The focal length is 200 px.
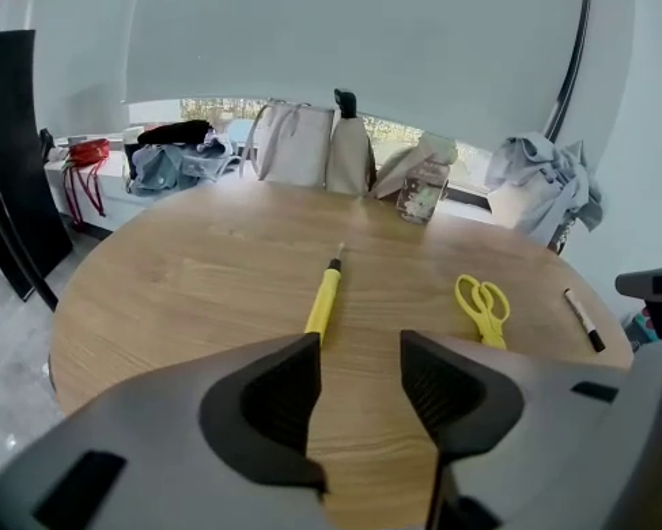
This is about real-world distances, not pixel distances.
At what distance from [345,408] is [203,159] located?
64.1 cm

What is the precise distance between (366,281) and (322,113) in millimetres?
348

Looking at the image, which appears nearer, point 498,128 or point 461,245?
point 461,245

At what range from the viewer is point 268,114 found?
478 mm

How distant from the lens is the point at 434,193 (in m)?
0.334

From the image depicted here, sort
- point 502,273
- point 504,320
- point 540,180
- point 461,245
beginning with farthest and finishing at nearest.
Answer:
point 540,180
point 461,245
point 502,273
point 504,320

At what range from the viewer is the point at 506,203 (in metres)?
0.538

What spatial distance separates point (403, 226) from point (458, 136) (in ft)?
1.712

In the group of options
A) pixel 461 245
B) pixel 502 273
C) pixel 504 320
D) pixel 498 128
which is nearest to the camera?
pixel 504 320

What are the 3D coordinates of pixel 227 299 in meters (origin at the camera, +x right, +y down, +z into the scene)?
(-0.106, 0.037, 0.206)

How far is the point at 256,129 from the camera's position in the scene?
51.1cm

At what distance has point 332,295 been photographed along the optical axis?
0.215 metres

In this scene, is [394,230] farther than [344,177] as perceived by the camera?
No

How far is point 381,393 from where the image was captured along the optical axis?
15.6cm

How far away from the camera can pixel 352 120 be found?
1.116 ft

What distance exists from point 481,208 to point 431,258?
0.703m

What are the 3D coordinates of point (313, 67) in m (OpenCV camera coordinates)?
(-0.075, -0.586, 0.451)

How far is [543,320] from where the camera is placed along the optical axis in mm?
213

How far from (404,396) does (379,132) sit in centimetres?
80.4

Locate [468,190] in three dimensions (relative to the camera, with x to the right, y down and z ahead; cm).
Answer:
(58.2, -30.5, 71.4)

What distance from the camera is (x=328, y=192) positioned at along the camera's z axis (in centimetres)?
44.2

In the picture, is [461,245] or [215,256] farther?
[461,245]

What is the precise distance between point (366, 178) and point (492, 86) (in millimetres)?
608
